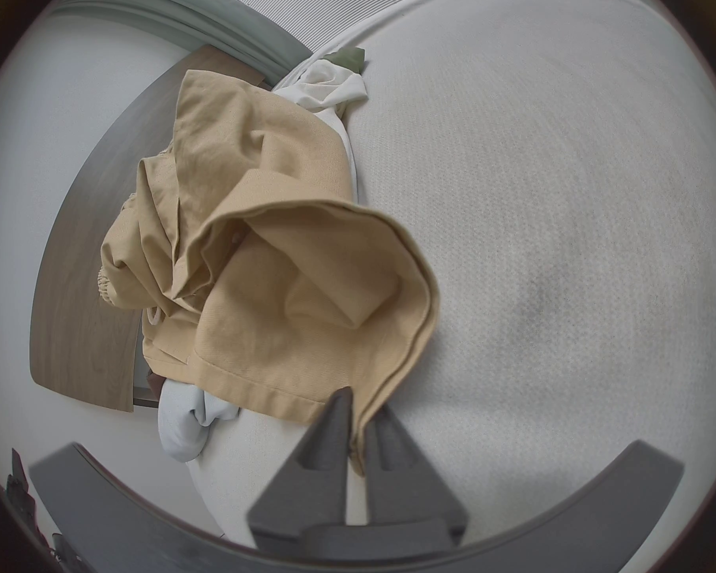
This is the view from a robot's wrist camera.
Distance of the spot at pixel column 345, row 182 from the lens? A rough figure will do. 9cm
Compare the spot at pixel column 440, row 172 with the spot at pixel column 264, row 441: which one is closer to the camera? the spot at pixel column 440, row 172
Depth of the spot at pixel column 255, row 463 from the viewer? A rough figure will do. 10cm
Say the depth of the spot at pixel column 508, row 139. A rough figure will do. 6cm
Tell me how far into the scene the spot at pixel column 464, row 204 sits, measured from the camera. A rough figure will do. 7cm
What distance separates the spot at pixel column 345, row 182 from the spot at pixel column 440, row 172? A rough figure will do. 5cm
The spot at pixel column 486, row 145 — depth? A rough figure will do. 7cm
